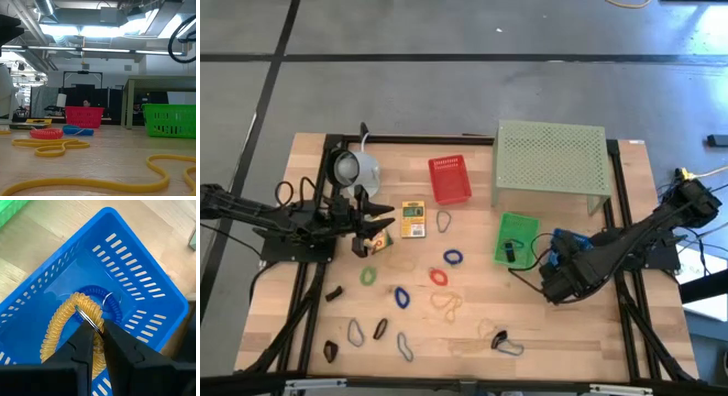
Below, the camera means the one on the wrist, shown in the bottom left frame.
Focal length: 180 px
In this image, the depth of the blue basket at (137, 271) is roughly seventeen centimetres.
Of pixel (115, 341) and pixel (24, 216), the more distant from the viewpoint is pixel (24, 216).
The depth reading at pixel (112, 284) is twenty centimetres.
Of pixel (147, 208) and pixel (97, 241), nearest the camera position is pixel (97, 241).
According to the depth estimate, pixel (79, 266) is eighteen centimetres from the camera.
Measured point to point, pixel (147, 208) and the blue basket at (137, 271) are ten centimetres apart.
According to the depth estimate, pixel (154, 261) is fifteen centimetres from the camera.
